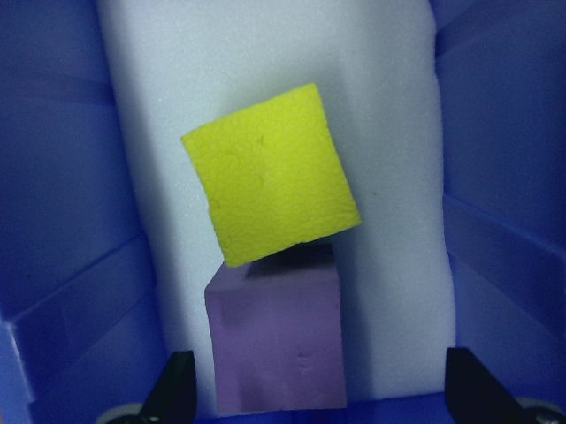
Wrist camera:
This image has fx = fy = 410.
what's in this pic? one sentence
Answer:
A yellow block and a purple block sit close together on the white bottom of a blue bin, with dark gripper fingertips at the lower left and lower right.
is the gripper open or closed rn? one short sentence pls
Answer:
The gripper is open.
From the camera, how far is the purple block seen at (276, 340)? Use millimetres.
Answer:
176 mm.
